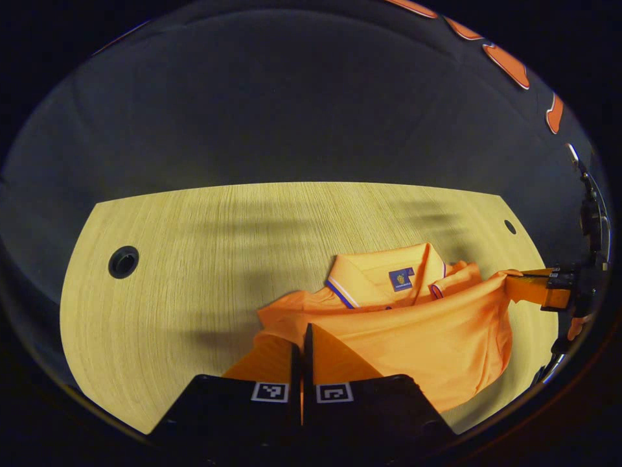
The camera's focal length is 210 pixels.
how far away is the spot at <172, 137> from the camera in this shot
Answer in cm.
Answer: approximately 20.2 centimeters
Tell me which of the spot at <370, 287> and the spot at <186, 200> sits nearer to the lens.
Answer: the spot at <370, 287>
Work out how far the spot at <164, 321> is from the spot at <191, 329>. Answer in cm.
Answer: approximately 3.8 centimeters
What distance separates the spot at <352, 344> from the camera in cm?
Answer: approximately 17.8 centimeters
